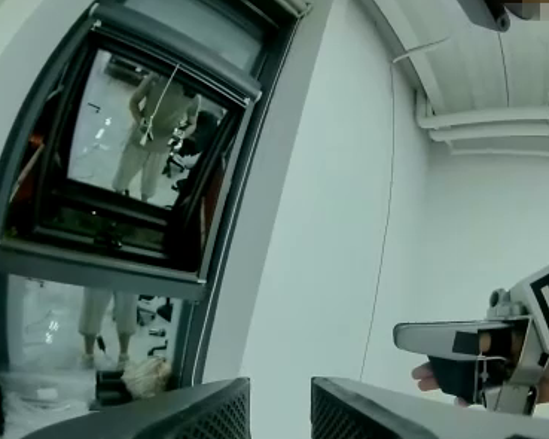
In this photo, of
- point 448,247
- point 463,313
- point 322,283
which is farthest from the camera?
point 448,247

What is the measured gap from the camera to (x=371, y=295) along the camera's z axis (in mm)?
1098

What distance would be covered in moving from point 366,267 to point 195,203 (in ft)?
2.917

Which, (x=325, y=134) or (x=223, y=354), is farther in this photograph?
(x=325, y=134)

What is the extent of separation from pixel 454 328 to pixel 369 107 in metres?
1.200

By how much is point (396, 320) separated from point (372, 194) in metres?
0.946

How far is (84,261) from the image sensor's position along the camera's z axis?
0.557 metres

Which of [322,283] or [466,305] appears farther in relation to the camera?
[466,305]

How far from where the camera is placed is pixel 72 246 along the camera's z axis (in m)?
0.791

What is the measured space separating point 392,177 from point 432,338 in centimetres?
125.2

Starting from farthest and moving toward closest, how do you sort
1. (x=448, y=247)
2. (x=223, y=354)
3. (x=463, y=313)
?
(x=448, y=247)
(x=463, y=313)
(x=223, y=354)

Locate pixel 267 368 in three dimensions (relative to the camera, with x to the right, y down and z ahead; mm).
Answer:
(-28, 491, 643)

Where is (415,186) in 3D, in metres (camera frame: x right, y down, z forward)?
(1.047, -0.282, 1.555)

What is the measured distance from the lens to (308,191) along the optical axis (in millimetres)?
776

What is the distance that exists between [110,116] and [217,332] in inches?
48.44

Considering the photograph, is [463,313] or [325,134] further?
[463,313]

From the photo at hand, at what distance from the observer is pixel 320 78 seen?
0.834 meters

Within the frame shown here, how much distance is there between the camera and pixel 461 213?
1555 mm

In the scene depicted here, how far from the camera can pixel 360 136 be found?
1020 mm

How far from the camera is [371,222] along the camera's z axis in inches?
42.31

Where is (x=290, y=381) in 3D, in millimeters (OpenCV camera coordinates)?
(61, 612, 713)

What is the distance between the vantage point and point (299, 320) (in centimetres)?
74.2

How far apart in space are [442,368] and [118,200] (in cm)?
148.3
